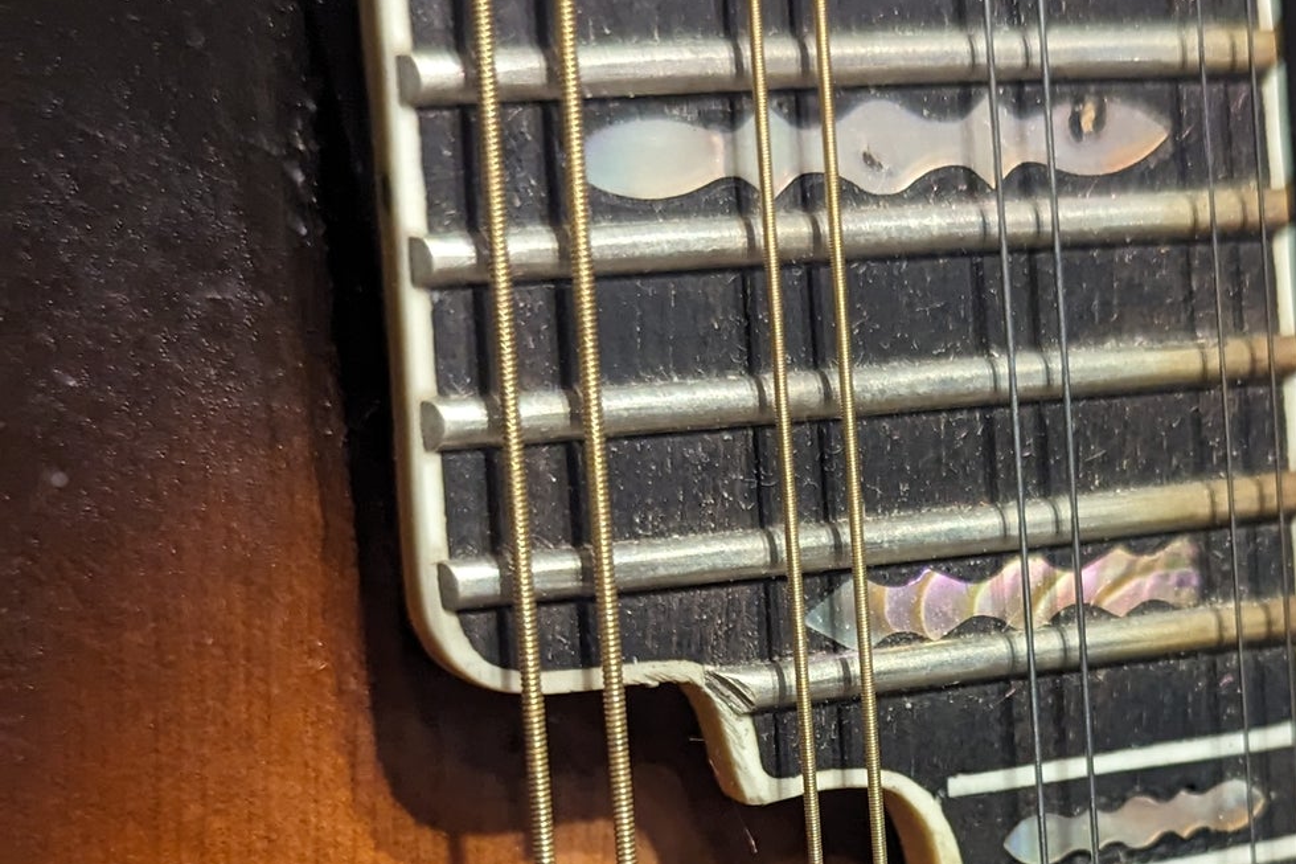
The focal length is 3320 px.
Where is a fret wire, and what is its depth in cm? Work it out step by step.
Pixel: (845, 61)
Edges: (397, 76), (1272, 45)
Size in pixels = √((1272 − 397)² + (76 − 45)²) = 876 px
Physical size ≈ 3.9 cm
Distance from the camera = focal length × physical size ÷ size in pixels = 3320 × 3.9 ÷ 876 = 14.8 cm
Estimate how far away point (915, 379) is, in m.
0.149
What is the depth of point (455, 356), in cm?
14.0
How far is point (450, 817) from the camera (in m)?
0.145
